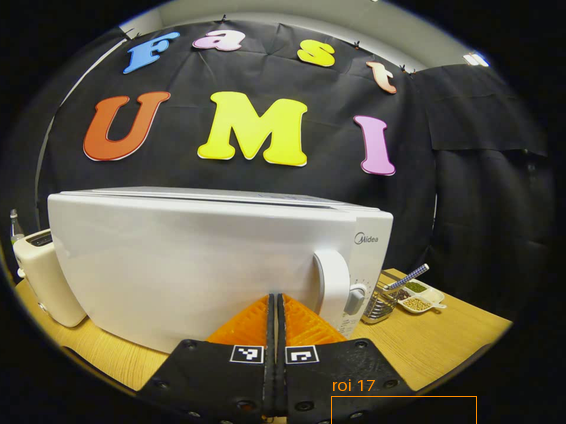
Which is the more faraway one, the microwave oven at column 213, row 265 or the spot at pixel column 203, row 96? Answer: The spot at pixel column 203, row 96.
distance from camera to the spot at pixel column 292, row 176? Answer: About 539mm.
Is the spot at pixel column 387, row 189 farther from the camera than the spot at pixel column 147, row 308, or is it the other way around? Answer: The spot at pixel column 387, row 189.
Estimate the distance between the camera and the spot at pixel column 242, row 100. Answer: About 493mm.
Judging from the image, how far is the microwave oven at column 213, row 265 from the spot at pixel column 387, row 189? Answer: About 669mm.
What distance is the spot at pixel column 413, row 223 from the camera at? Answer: About 645mm.
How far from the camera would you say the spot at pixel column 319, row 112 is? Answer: About 553mm.
